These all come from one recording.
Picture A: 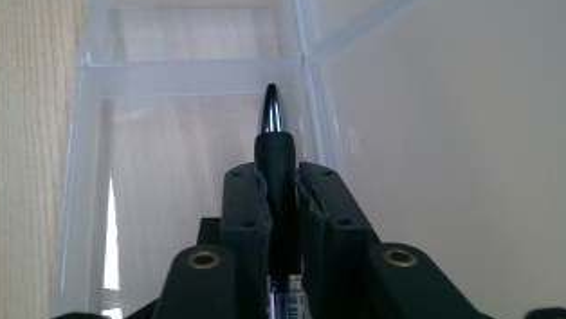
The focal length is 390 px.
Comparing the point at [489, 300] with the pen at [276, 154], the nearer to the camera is the pen at [276, 154].
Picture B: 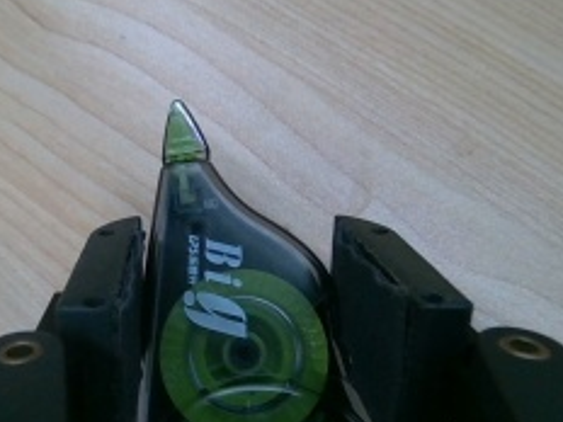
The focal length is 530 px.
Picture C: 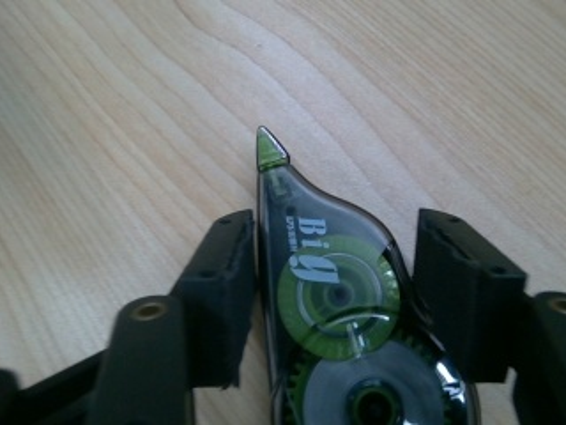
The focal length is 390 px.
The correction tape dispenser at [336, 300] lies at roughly 8.1 centimetres from the camera.
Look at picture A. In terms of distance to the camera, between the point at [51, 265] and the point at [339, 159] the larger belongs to the point at [339, 159].
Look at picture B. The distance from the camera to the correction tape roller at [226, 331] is 8.4 centimetres.
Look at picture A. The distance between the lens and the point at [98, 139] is 12.8 centimetres.
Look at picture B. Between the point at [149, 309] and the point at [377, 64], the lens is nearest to the point at [149, 309].
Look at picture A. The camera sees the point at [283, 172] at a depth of 9.5 centimetres.
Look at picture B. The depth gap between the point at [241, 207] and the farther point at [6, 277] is 3.0 centimetres.
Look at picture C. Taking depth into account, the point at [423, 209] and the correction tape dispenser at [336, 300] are 3.2 centimetres apart.
